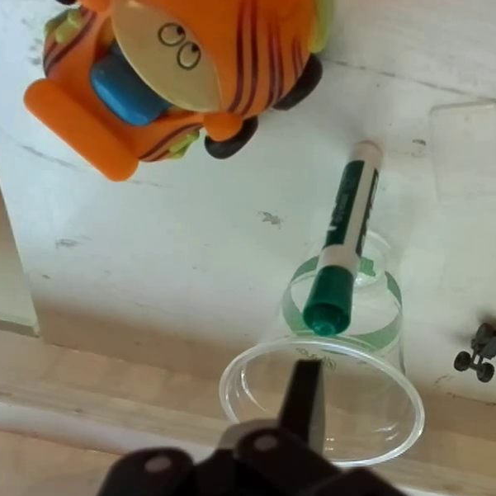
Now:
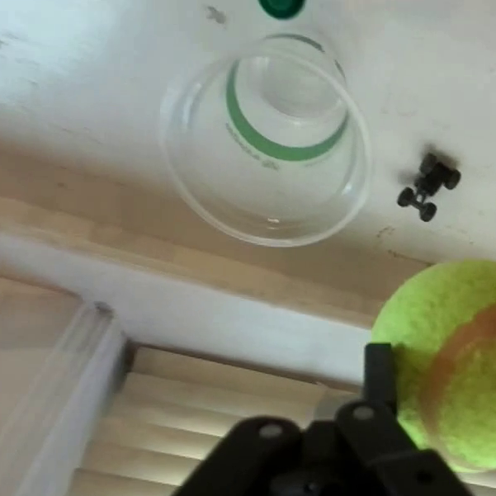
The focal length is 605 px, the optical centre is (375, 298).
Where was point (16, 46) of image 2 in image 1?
[89, 245]
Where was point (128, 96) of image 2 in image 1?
[192, 278]
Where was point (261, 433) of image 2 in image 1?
on the gripper
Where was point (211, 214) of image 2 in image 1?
hidden
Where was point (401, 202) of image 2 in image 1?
[458, 367]
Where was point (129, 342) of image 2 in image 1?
hidden
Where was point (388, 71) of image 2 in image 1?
[441, 257]
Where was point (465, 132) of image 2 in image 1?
out of view
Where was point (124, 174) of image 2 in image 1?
[192, 336]
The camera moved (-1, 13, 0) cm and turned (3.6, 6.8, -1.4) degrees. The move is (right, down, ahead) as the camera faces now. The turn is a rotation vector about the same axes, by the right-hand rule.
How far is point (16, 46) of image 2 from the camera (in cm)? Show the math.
Match in image 1: (89, 245)
Lens distortion: small
Corrected for the turn = (89, 245) rotated by (-3.6, -6.8, 1.4) degrees = (-2, 273)
Parallax in y = 273 − 46 = 227 px
Pixels from centre = 273 − 298 = -25 px
Depth = (focal length × move down − pixels from centre × move ahead) ÷ parallax = (605 × 13 − (-25) × 0) ÷ 227 = (7865 − 0) ÷ 227 = 7865 ÷ 227 = 34.6 cm
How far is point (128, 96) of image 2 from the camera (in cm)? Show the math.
Match in image 1: (192, 278)
Lens distortion: small
Corrected for the turn = (192, 278) rotated by (-3.6, -6.8, 1.4) degrees = (110, 310)
Parallax in y = 310 − 96 = 214 px
Pixels from centre = 310 − 298 = 12 px
Depth = (focal length × move down − pixels from centre × move ahead) ÷ parallax = (605 × 13 − 12 × 0) ÷ 214 = (7865 − 0) ÷ 214 = 7865 ÷ 214 = 36.8 cm
